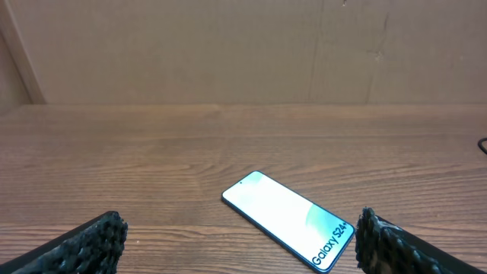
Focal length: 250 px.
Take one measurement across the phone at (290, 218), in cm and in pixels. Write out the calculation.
Real span ≈ 15.6 cm
Edges: (237, 183), (341, 253)
Span in pixels = √((341 − 237)² + (253 − 183)²) = 125 px
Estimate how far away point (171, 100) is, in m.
0.625
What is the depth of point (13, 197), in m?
0.344
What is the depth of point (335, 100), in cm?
62.2
